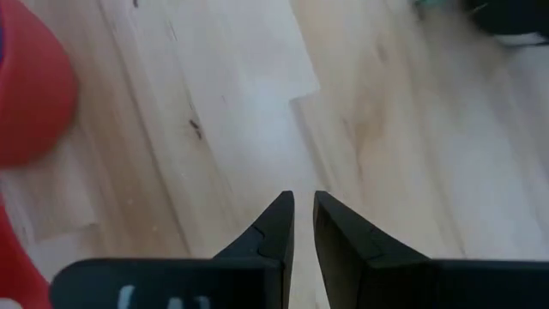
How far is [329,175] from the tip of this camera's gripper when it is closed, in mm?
57

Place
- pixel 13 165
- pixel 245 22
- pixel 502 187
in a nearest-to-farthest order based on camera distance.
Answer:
pixel 13 165
pixel 245 22
pixel 502 187

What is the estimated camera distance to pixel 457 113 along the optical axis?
7.29 inches

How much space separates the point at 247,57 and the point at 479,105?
0.527 feet

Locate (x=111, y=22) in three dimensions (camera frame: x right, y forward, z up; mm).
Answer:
(-89, 146, 72)

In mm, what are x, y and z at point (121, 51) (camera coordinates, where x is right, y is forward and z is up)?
(-83, 146, 56)

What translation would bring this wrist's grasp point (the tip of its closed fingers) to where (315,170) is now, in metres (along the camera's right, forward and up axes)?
(0.010, 0.051, 0.011)

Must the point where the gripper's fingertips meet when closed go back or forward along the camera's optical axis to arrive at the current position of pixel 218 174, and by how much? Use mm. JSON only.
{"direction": "forward", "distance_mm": 40}

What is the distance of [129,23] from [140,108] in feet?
0.15

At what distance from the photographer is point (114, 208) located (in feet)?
0.45

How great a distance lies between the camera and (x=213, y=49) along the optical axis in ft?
0.51

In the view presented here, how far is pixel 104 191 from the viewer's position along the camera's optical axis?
0.445 feet

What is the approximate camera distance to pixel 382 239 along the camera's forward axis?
0.07m

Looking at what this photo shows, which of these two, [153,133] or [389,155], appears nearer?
[153,133]

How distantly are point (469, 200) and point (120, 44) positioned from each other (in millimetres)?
228

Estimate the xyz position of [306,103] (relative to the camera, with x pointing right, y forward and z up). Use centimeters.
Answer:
(1.6, 16.4, 3.2)

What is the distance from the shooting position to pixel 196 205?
0.14 m

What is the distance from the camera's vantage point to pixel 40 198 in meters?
0.13

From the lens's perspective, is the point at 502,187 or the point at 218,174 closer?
the point at 218,174

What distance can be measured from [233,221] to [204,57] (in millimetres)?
92

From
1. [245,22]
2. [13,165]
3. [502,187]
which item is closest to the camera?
[13,165]

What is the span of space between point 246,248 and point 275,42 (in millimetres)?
135

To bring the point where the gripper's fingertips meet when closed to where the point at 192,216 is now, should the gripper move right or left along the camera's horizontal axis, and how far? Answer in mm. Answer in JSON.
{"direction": "left", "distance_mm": 55}

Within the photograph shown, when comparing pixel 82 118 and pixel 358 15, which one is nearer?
pixel 82 118

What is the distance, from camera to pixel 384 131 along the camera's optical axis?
0.17 metres

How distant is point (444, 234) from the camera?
173 mm

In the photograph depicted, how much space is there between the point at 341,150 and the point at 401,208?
51mm
